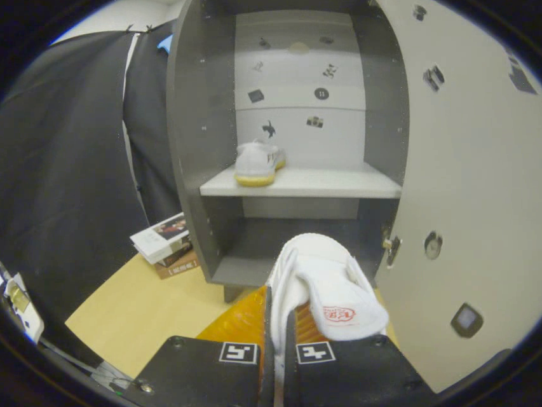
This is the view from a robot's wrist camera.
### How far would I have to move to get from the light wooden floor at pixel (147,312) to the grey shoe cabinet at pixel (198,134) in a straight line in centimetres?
approx 51.1 cm

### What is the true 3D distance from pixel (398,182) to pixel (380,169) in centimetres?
Somewhere around 8.6 cm.

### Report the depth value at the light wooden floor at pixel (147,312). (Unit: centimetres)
38.6 cm or so.

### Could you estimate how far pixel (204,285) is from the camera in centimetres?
I'd say 52.3 cm.

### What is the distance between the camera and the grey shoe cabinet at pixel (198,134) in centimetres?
34.0 cm or so.

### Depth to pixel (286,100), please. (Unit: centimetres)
Approximately 46.6 cm.

